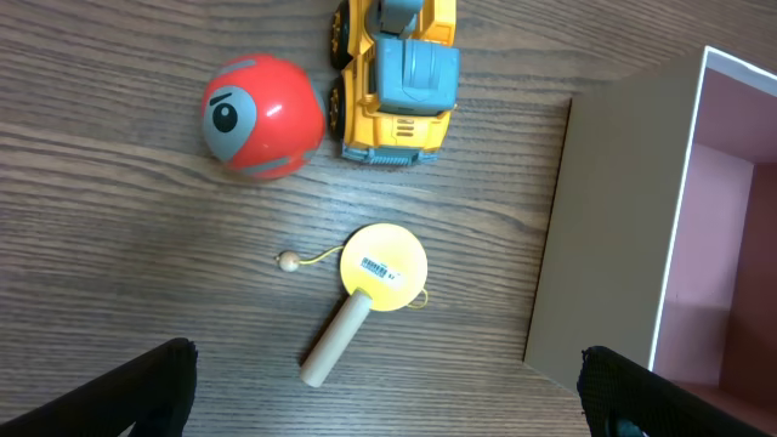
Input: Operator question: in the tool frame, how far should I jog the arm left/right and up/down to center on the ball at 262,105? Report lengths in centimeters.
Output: left by 5.4 cm, up by 4.3 cm
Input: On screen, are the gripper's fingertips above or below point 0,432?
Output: above
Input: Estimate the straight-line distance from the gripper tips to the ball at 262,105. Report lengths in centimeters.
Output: 12.2 cm
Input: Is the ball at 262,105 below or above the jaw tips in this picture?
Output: above
